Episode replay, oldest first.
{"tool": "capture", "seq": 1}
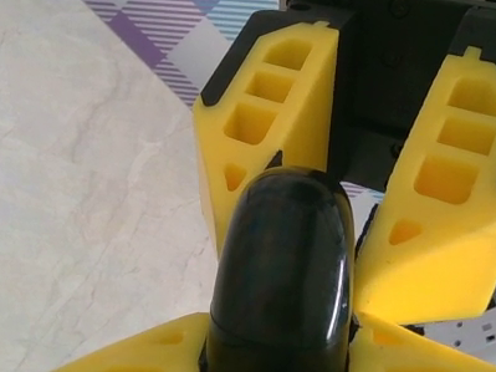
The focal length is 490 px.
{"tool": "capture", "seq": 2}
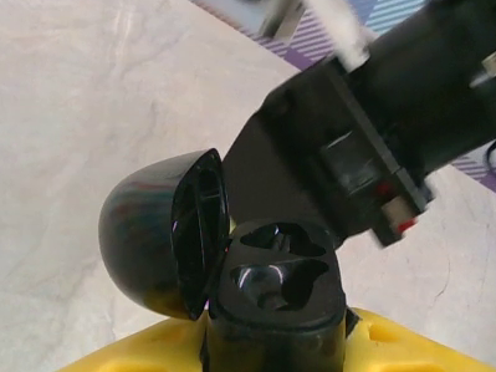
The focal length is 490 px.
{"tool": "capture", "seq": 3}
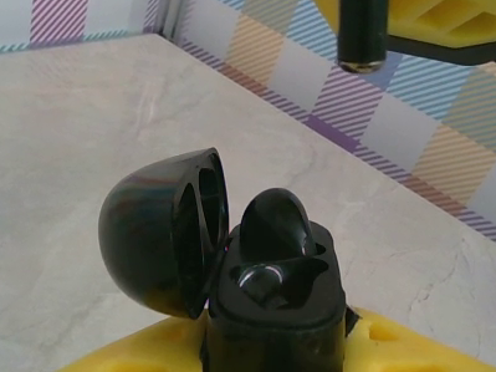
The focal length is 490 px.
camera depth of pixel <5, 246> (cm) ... 36.2
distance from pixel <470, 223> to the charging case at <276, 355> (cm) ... 69.4
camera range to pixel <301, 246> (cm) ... 8.2
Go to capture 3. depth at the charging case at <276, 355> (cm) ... 6.2
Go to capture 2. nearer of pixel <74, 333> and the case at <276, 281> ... case at <276, 281>
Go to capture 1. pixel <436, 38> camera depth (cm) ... 13.0
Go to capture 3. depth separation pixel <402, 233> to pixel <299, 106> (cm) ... 22.6
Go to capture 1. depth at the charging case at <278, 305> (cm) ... 6.3
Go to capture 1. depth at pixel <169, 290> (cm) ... 47.9
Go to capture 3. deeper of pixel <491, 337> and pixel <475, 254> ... pixel <475, 254>
